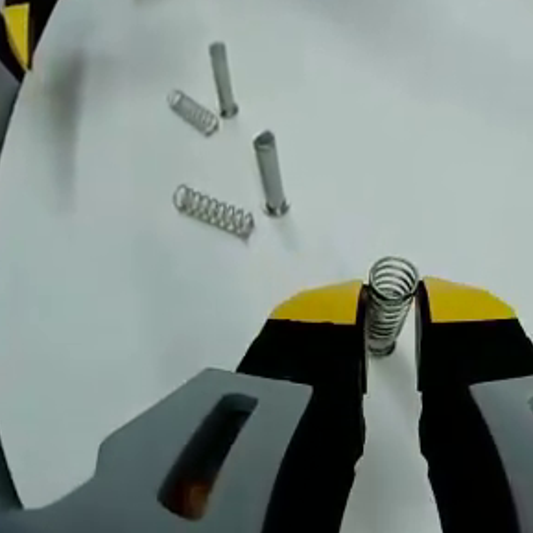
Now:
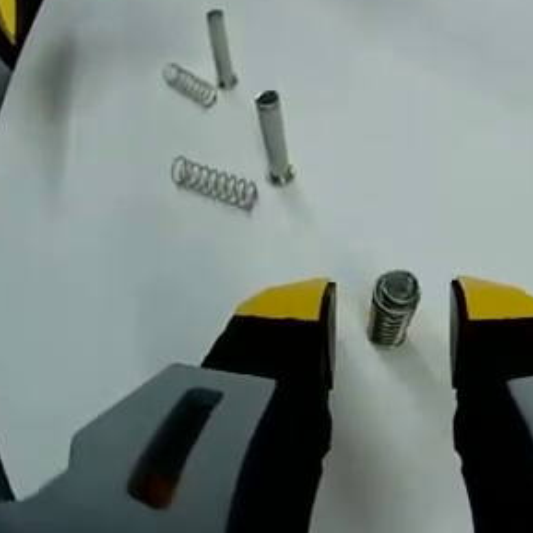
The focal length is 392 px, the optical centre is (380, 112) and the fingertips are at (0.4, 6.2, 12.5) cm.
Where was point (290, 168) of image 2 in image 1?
[285, 202]
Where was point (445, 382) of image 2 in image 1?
[414, 386]
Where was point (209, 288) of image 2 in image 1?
[207, 309]
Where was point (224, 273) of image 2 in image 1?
[221, 296]
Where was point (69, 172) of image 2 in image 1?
[76, 191]
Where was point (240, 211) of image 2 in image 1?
[237, 238]
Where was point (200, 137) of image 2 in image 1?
[201, 164]
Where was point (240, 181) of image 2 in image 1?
[238, 211]
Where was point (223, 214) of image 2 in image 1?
[221, 240]
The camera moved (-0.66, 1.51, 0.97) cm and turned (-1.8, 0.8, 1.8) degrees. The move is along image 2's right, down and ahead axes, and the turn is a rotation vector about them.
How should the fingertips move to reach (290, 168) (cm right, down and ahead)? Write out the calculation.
In image 1: (285, 202)
Lens distortion: too large to triangulate
Depth by eye: about 21.1 cm
Right of the camera = (x - centre x) * depth / focal length = (290 - 380) * 21.1 / 392 = -4.8 cm
Down from the camera = (y - centre y) * depth / focal length = (168 - 112) * 21.1 / 392 = 3.0 cm
From the fingertips = (right, down, depth) - fingertips = (-4.8, 3.0, 21.1) - (0.4, 6.2, 12.5) = (-5.2, -3.2, 8.6) cm
Between the fingers? no
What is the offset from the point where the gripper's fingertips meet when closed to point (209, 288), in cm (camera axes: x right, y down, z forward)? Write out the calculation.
In image 1: (207, 309)
Lens distortion: too large to triangulate
Depth by eye: about 15.8 cm
Right of the camera: about -8.0 cm
Down from the camera: about 8.3 cm
From the fingertips = (right, down, depth) - fingertips = (-8.0, 8.3, 15.8) - (0.4, 6.2, 12.5) = (-8.4, 2.1, 3.3) cm
Between the fingers? no
